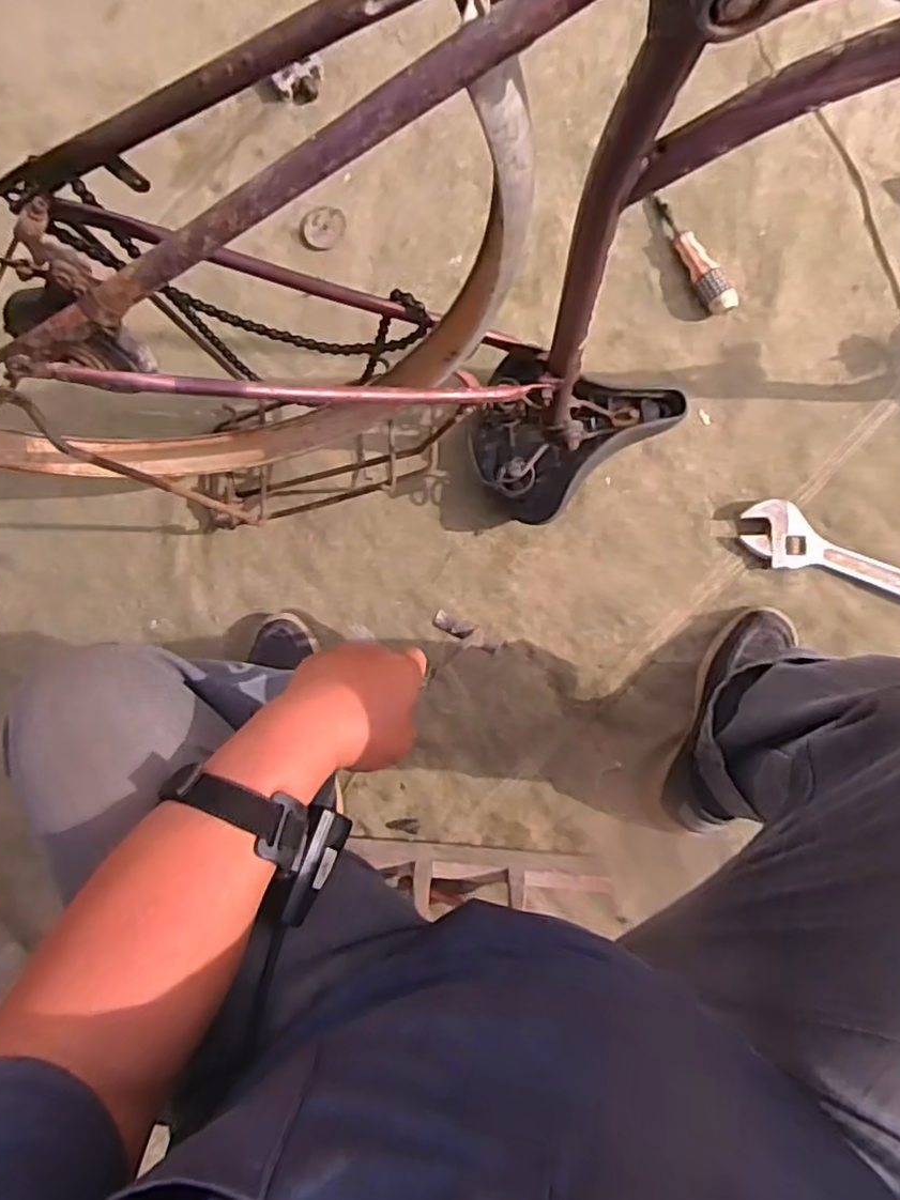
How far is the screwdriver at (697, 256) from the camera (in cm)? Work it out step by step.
Opposite edges: (653, 199), (732, 310)
Actual size parallel to the image plane ≈ 16.8 cm
Apparent size = √((732 - 653)² + (310 - 199)²) = 136 px
Focal length ≈ 700 px
Distance from the camera = focal length · actual size / apparent size = 700 · 16.8 / 136 = 86.5 cm
